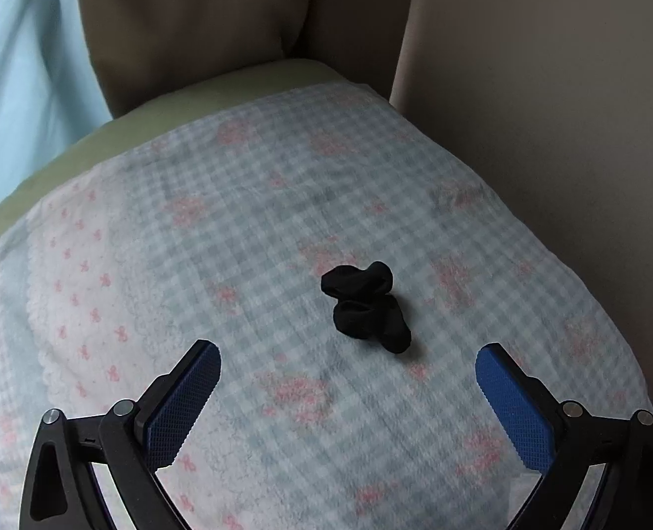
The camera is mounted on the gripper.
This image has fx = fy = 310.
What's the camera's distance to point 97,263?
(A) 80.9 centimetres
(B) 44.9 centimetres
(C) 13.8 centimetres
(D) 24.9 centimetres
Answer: (D)
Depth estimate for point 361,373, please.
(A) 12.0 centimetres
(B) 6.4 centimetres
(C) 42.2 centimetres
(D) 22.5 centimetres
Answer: (D)
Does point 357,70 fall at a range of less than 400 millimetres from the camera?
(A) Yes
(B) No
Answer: (B)
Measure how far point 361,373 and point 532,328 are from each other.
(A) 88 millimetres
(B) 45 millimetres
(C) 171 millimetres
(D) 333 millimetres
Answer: (C)
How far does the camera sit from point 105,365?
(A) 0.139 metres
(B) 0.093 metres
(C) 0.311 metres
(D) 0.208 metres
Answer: (D)
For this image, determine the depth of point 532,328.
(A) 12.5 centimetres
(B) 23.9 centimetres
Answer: (B)
